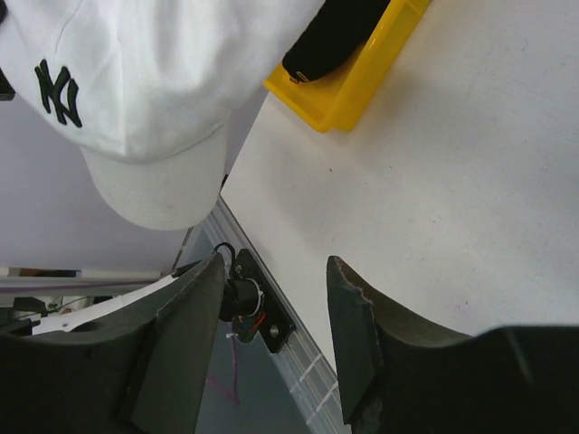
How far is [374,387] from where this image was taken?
0.222 feet

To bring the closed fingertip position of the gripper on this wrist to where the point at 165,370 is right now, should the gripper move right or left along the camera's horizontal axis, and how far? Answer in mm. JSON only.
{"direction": "left", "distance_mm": 22}

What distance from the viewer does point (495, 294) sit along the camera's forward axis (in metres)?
0.351

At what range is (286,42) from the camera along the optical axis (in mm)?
178

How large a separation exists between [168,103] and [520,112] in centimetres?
34.6

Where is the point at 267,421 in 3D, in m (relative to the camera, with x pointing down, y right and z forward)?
(0.331, -0.037, 0.584)

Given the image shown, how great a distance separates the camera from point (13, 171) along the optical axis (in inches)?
24.10

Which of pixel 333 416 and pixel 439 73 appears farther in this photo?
pixel 333 416

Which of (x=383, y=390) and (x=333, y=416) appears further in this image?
(x=333, y=416)

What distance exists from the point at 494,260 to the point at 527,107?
0.515 feet

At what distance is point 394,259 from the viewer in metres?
0.443

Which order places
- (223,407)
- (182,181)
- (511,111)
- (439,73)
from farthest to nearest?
(223,407)
(439,73)
(511,111)
(182,181)

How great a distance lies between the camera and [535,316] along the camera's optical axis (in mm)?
324

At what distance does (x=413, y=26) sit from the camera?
45.3 centimetres

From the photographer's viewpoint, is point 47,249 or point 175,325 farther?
point 47,249

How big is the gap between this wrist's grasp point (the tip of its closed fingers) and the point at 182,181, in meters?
0.113

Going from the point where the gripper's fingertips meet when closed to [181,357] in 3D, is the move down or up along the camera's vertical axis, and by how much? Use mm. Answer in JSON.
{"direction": "down", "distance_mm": 19}

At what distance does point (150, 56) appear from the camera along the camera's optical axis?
172mm

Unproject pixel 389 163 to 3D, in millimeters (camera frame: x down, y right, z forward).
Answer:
(-78, 131, 466)

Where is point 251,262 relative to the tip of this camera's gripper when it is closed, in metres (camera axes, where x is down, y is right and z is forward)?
(0.058, -0.064, 0.508)

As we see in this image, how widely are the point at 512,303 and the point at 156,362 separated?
36.2 cm

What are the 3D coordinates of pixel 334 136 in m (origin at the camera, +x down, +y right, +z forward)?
(-0.132, 0.069, 0.548)

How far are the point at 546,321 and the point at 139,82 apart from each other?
0.375 meters

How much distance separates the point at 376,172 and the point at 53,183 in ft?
1.922

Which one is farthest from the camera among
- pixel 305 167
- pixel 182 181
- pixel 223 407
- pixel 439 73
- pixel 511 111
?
pixel 223 407

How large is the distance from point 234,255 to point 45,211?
0.375 metres

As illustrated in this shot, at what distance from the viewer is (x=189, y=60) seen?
0.561 feet
